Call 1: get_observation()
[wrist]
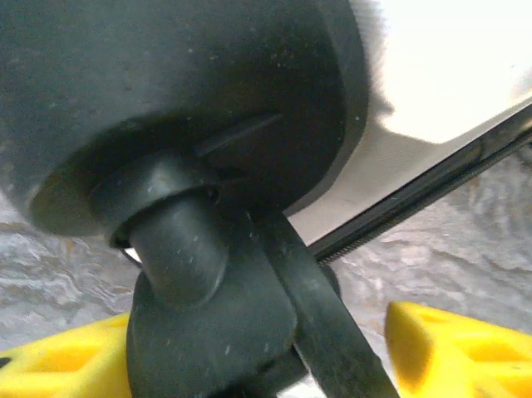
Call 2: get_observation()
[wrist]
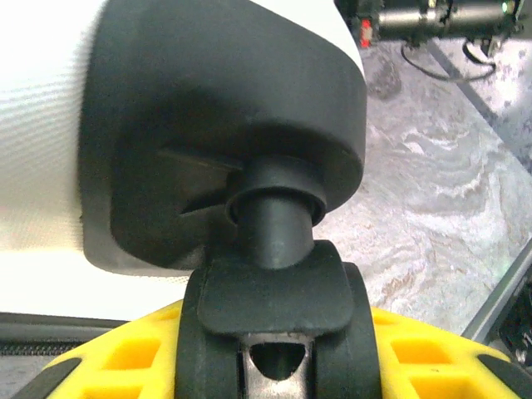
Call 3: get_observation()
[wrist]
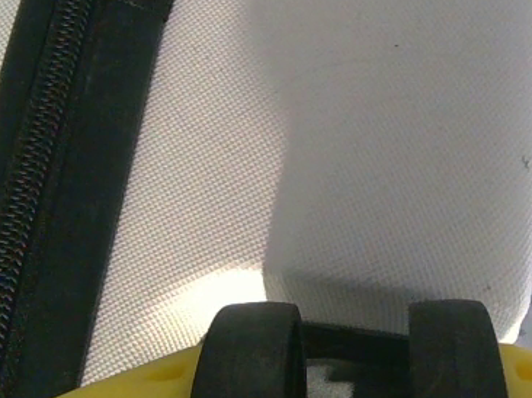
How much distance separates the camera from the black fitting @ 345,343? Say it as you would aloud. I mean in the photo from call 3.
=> One hundred six millimetres
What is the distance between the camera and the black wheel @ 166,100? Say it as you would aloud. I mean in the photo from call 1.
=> Fifty-five millimetres
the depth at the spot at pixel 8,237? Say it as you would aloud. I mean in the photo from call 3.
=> One hundred twenty-one millimetres
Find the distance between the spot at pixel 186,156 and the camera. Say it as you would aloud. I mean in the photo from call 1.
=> Sixty-two millimetres
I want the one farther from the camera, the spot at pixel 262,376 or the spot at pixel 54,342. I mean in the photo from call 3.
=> The spot at pixel 54,342
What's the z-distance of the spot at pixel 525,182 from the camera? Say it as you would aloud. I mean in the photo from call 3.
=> One hundred sixteen millimetres
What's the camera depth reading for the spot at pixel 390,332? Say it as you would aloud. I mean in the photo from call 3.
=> One hundred twelve millimetres
